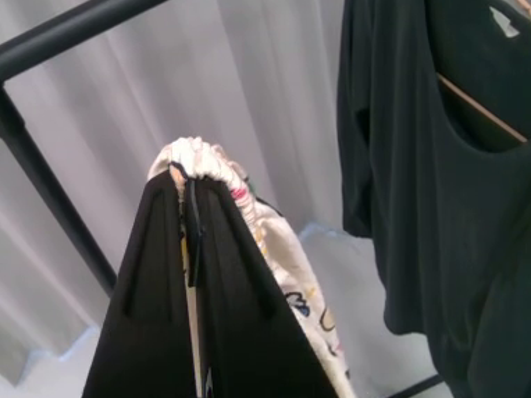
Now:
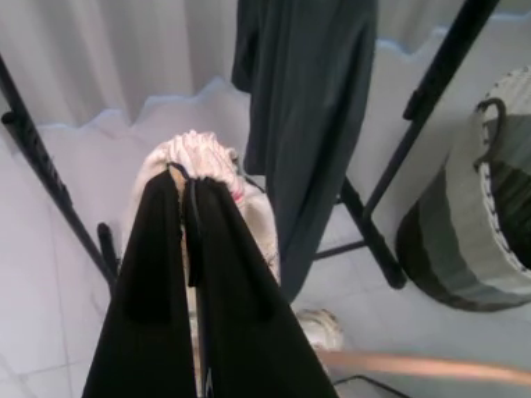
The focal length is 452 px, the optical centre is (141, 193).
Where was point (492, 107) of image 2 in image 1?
out of view
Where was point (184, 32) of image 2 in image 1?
[266, 185]
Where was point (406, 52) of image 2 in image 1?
hidden
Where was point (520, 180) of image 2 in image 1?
out of view
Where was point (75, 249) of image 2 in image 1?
out of view
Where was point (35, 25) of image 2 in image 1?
[118, 212]
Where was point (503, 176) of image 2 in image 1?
out of view
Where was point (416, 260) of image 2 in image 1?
out of view
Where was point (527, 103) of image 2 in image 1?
out of view
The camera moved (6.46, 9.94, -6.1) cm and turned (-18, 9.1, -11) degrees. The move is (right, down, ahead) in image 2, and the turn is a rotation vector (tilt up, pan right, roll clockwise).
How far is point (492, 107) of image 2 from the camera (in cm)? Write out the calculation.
Match in image 1: out of view, so can't triangulate
Depth by eye ~ 88.1 cm
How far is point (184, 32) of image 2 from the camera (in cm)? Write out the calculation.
Match in image 1: (266, 185)
Lens distortion: small
Corrected for the turn = (266, 185) rotated by (18, -9.1, 11) degrees = (208, 59)
Parallax in y = 59 - 32 = 27 px
Pixels from centre = 59 - 193 = -134 px
Depth = (focal length * move down - pixels from centre * move ahead) / parallax = (452 * 9.94 - (-134) * (-6.1)) / 27 = (4492.88 - 817.4) / 27 = 3675.48 / 27 = 136.1 cm
